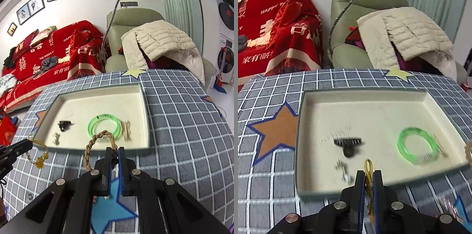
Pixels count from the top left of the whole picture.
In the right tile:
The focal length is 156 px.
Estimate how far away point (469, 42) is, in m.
1.083
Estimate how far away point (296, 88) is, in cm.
34.4
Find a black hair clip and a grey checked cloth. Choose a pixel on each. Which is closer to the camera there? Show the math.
Black hair clip: pixel (348, 145), depth ≈ 23.3 cm
Grey checked cloth: pixel (242, 190), depth ≈ 16.2 cm
Comparison: 16.2 < 23.3
Answer: grey checked cloth
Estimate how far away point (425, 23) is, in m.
0.621
